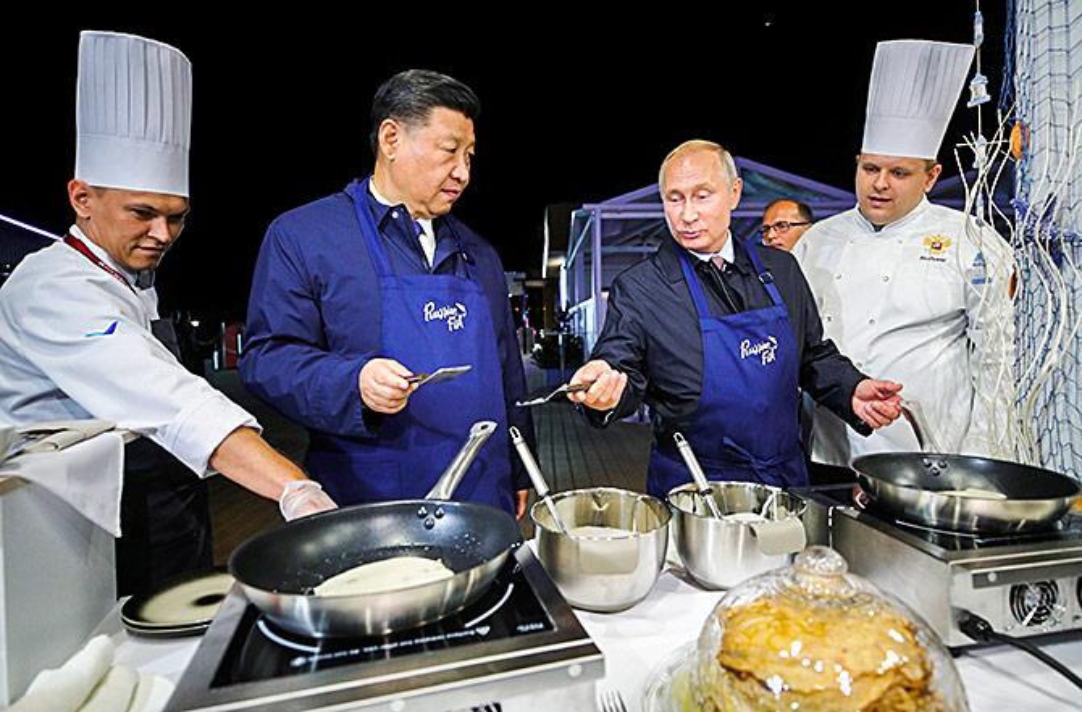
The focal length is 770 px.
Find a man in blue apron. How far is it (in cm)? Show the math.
Position in the image: (393, 315)
Endpoints: (390, 499), (393, 79)
Span in pixels = √((393 − 390)² + (499 − 79)²) = 420 px
Real span ≈ 73.0 cm
Depth = focal length × real span ÷ span in pixels = 770 × 73.0 ÷ 420 = 133.8 cm
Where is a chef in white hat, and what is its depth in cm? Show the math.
Position in the image: (911, 267)
Endpoints: (901, 41), (918, 448)
Span in pixels = √((918 − 901)² + (448 − 41)²) = 407 px
Real span ≈ 84.2 cm
Depth = focal length × real span ÷ span in pixels = 770 × 84.2 ÷ 407 = 159.3 cm
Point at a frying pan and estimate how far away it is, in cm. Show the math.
Position in the image: (369, 541)
Endpoints: (246, 593), (514, 522)
Span in pixels = √((514 − 246)² + (593 − 522)²) = 277 px
Real span ≈ 29.2 cm
Depth = focal length × real span ÷ span in pixels = 770 × 29.2 ÷ 277 = 81.2 cm
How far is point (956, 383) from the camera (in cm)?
158.5
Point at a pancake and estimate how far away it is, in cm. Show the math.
Position in the image: (385, 577)
Endpoints: (315, 588), (449, 569)
Span in pixels = √((449 − 315)² + (588 − 569)²) = 135 px
Real span ≈ 13.4 cm
Depth = focal length × real span ÷ span in pixels = 770 × 13.4 ÷ 135 = 76.4 cm
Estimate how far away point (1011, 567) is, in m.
0.822
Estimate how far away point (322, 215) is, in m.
1.368
